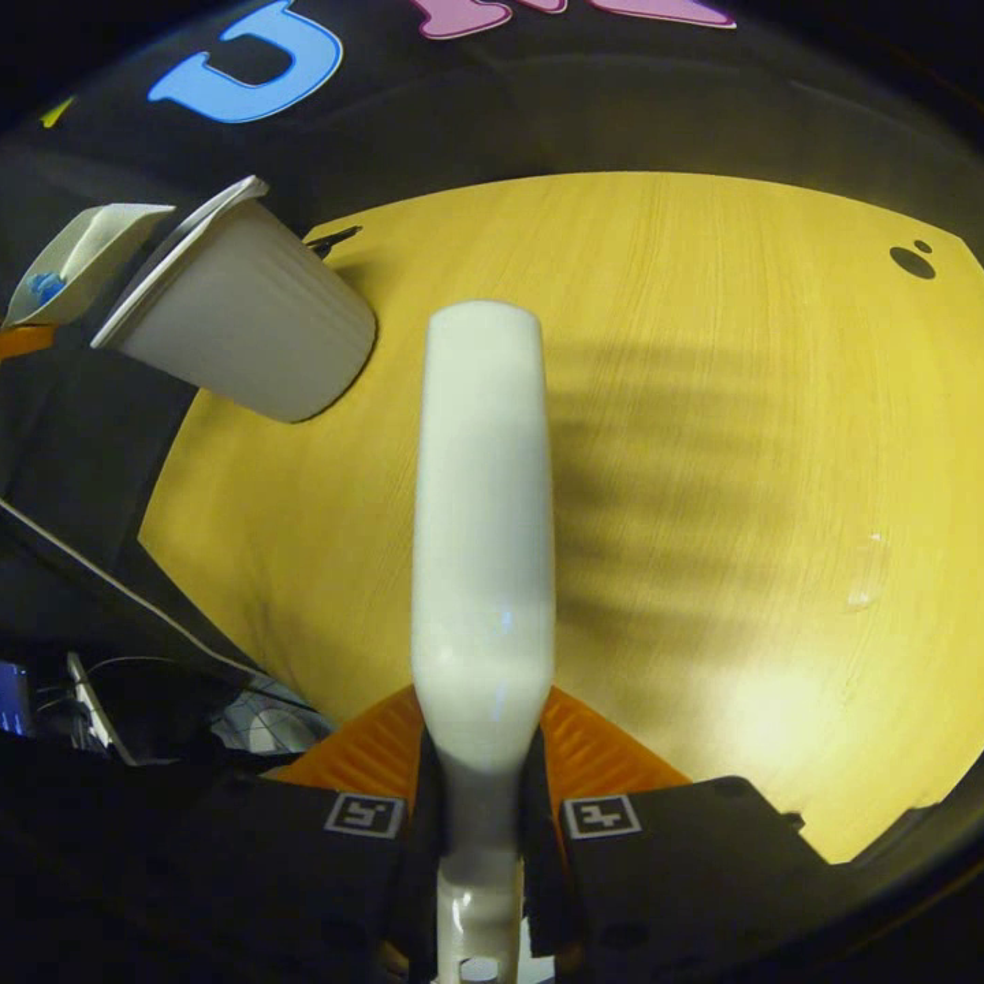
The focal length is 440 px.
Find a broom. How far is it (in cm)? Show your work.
Pixel: (481, 521)
Endpoints: (410, 642), (554, 642)
Span in pixels = 554 - 410 = 144 px
Real span: about 3.3 cm
Depth = focal length * real span / span in pixels = 440 * 3.3 / 144 = 10.1 cm
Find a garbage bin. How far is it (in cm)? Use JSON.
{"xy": [243, 328], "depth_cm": 31.7}
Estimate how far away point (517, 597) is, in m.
0.093
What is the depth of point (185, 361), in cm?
31.6
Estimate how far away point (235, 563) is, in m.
0.448
